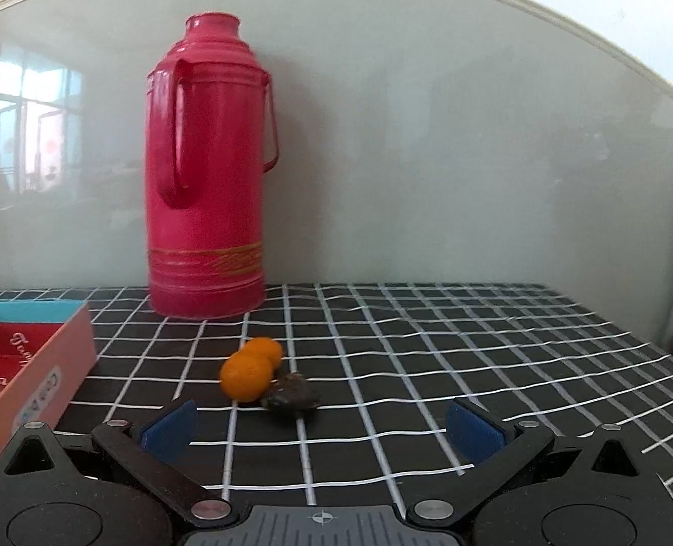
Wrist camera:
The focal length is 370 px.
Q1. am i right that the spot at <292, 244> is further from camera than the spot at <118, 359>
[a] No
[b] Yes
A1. b

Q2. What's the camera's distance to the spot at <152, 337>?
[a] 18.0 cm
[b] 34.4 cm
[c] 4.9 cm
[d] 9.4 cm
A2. b

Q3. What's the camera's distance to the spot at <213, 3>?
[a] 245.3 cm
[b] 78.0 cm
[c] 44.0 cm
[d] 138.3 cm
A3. c

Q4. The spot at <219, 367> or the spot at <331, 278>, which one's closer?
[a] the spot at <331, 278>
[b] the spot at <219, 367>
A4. b

